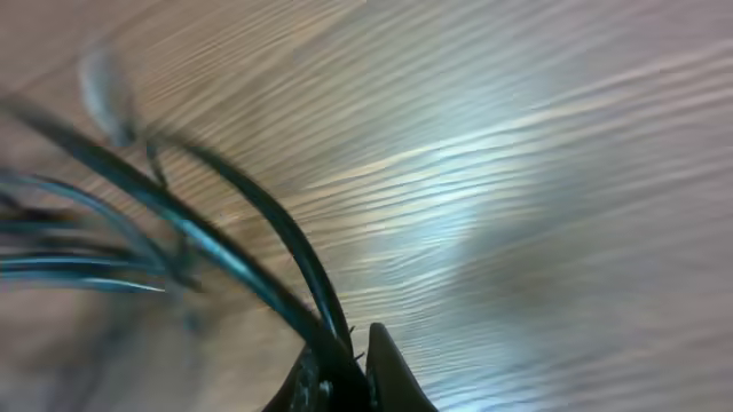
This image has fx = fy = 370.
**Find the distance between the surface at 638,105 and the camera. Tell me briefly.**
Depth: 0.228 m.

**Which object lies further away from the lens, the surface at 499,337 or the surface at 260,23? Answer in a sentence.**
The more distant is the surface at 260,23.

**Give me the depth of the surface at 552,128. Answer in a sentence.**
The depth is 0.243 m.

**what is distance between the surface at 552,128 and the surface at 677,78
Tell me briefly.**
Looks like 0.073 m.

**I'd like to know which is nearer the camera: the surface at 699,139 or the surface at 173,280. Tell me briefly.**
the surface at 699,139

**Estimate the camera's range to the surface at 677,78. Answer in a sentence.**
It's roughly 0.222 m from the lens.

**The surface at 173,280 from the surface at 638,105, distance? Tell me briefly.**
Roughly 0.382 m in a straight line.

